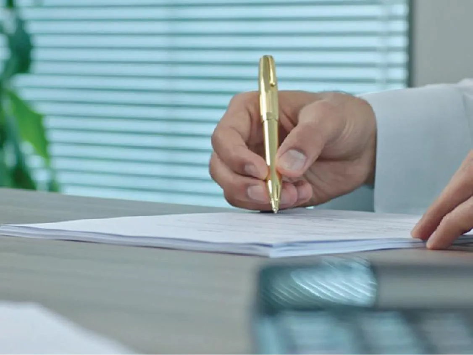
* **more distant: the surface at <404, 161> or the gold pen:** the surface at <404, 161>
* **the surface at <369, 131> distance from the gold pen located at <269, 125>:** 0.171 meters
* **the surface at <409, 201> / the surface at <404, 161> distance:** 0.044 meters
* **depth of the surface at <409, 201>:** 1.134 meters
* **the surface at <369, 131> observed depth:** 1.085 meters
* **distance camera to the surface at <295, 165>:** 0.909 meters
